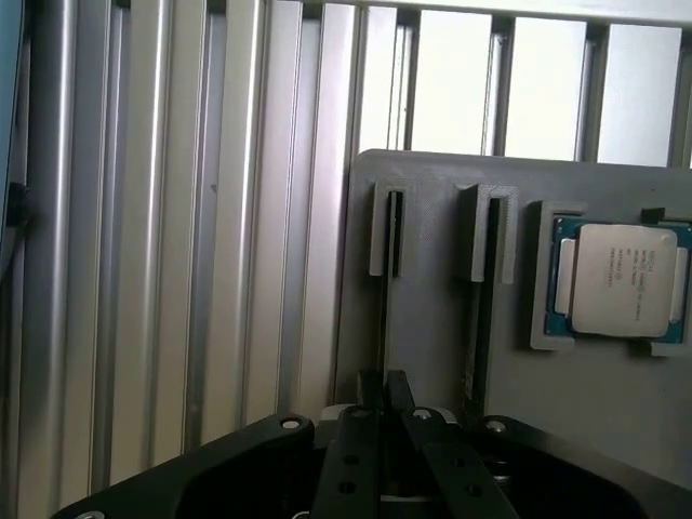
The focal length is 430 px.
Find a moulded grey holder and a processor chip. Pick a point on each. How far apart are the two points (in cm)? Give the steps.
Moulded grey holder: at (462, 330), depth: about 17.4 cm
Processor chip: at (625, 262), depth: about 15.8 cm
Difference in the image plane: about 6.3 cm
Depth difference = 17.4 - 15.8 = 1.6 cm
Straight-line distance = sqrt(difference in the image plane^2 + depth difference^2) = sqrt(6.3^2 + 1.6^2) = 6.5 cm
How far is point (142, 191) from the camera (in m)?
0.181
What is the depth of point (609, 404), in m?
0.174
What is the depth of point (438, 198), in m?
0.172
